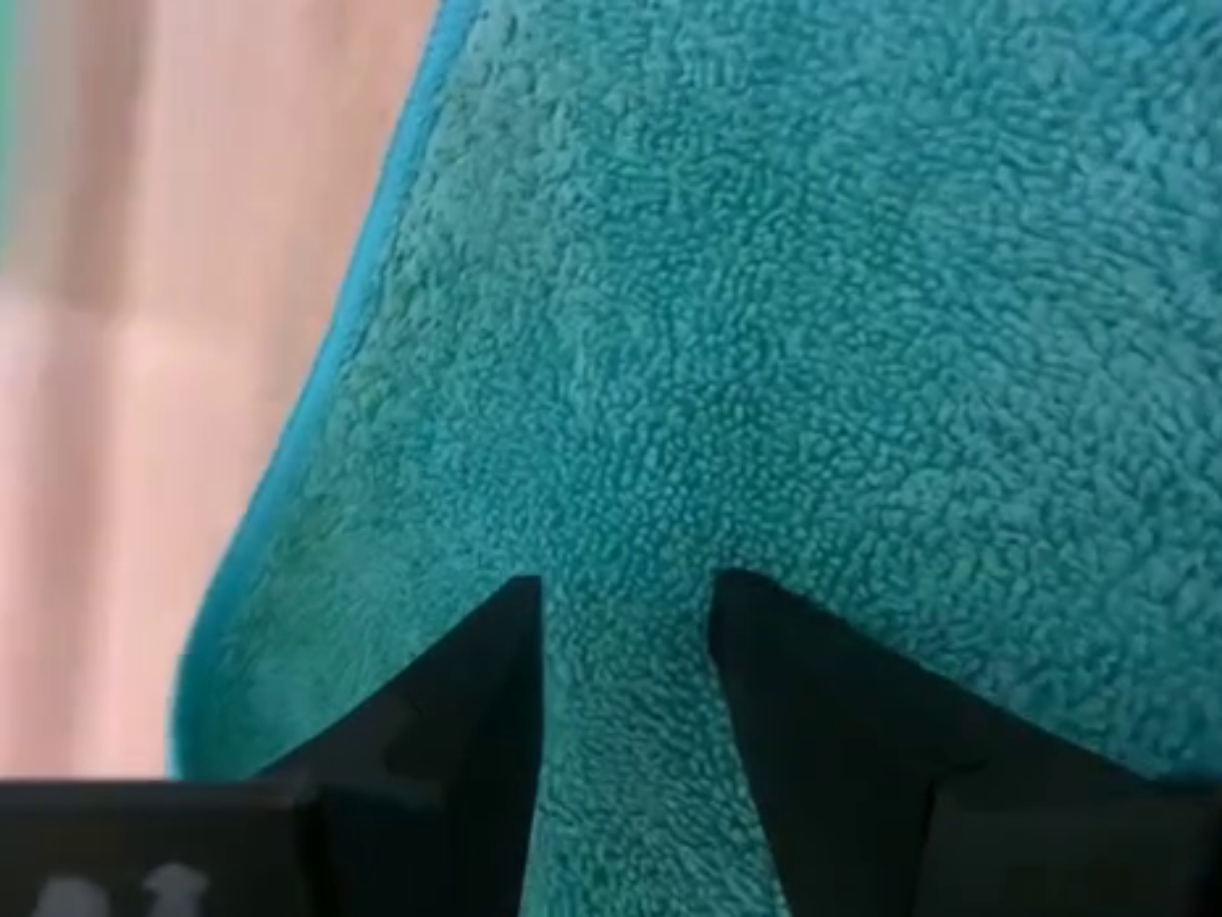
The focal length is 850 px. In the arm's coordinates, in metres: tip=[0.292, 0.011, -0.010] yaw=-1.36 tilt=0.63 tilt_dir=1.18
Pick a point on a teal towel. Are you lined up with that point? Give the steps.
Teal towel: pixel (626, 650)
Spot straight below the gripper: (627, 611)
Error right in the picture ≈ 0.000 m
Error up in the picture ≈ -0.005 m
Picture right, in the arm's axes = (cos(yaw), sin(yaw)) = (cos(-1.36), sin(-1.36)) = (0.209, -0.978)
Picture up, in the arm's axes = (-sin(yaw), cos(yaw)) = (0.978, 0.209)
Move = error right × picture right + error up × picture up = 0.000 × (0.209, -0.978) + (-0.005) × (0.978, 0.209) = (-0.005, -0.001) m
New position = tip + move = (0.292, 0.011) + (-0.005, -0.001) = (0.287, 0.010) m
Length of the move = √((-0.005)² + (-0.001)²) = 0.005 m
Lined up (within 0.02 m)? 0.005 < 0.02, so yes
